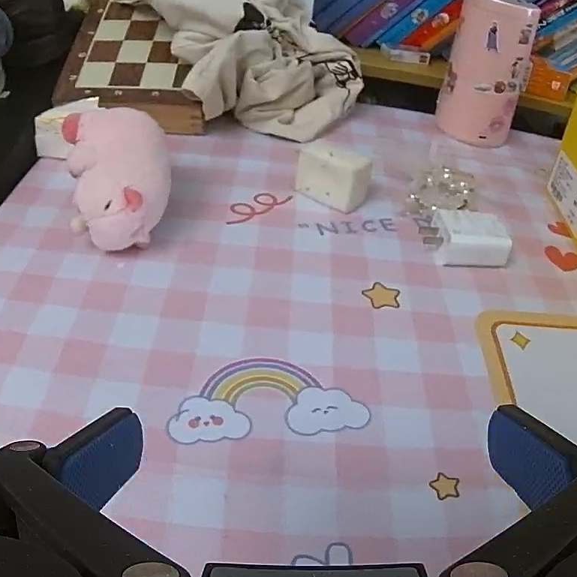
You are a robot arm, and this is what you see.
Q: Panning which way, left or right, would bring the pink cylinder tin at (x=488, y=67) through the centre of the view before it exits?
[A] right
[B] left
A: A
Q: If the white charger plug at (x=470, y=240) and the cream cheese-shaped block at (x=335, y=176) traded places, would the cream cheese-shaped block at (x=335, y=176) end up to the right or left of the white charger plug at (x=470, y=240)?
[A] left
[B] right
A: B
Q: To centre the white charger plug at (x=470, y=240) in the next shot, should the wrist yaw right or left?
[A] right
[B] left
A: A
